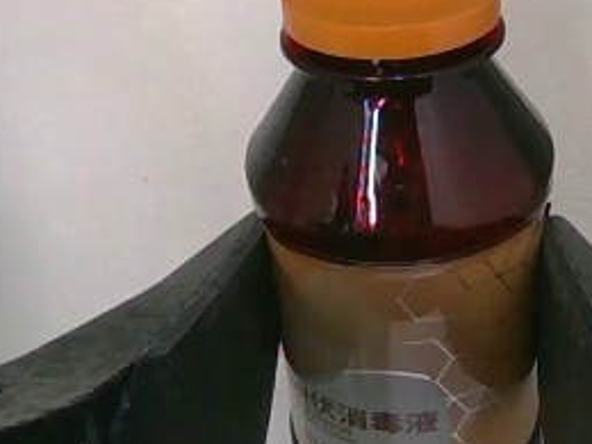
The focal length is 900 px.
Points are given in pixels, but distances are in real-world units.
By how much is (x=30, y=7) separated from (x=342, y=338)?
11.9 centimetres

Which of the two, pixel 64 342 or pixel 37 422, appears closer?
pixel 37 422

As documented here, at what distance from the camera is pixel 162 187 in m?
0.21

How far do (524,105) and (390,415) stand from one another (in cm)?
4.7

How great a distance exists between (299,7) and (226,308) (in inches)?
1.47

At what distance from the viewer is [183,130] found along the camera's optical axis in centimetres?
20.6

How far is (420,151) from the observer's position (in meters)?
0.11

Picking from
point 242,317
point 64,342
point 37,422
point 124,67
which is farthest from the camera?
point 124,67

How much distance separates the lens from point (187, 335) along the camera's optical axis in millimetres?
97

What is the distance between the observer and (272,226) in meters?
0.12

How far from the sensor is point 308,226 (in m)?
0.12

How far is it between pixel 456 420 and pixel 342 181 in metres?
0.04

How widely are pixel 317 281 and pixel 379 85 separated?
2.9cm

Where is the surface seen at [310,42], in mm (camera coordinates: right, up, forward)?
(2, 22, 109)

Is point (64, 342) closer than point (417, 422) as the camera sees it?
Yes

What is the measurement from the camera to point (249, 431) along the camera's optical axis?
0.414ft

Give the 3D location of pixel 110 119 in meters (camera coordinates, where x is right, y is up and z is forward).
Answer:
(-0.041, 0.023, 0.207)

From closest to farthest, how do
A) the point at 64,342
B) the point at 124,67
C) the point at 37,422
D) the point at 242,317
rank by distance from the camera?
1. the point at 37,422
2. the point at 64,342
3. the point at 242,317
4. the point at 124,67

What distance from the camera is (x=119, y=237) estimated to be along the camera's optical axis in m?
0.21

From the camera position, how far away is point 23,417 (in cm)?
7.1

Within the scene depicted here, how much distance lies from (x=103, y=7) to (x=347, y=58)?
0.359ft

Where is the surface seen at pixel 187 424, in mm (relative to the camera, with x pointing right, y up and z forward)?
(-11, -21, 98)

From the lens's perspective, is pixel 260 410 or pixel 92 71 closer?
pixel 260 410
